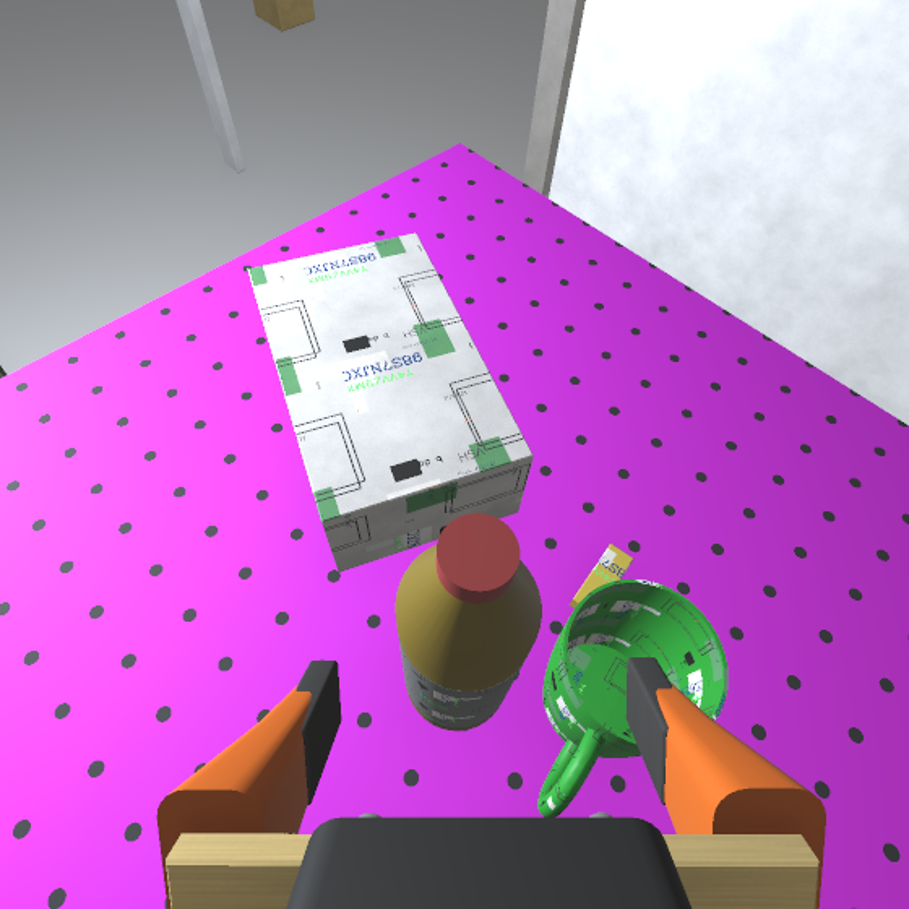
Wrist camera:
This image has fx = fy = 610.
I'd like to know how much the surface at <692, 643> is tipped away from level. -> 89°
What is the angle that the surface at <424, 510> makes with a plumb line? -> 0°
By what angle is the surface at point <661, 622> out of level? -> 88°
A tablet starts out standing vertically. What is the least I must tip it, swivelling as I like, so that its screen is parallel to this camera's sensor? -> 58°
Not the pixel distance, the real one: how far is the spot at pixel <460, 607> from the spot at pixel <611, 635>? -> 18.6 cm
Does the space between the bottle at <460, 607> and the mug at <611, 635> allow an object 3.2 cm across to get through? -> no
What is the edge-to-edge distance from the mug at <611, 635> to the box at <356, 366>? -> 9.5 cm
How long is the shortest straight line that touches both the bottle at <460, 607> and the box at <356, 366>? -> 5.9 cm
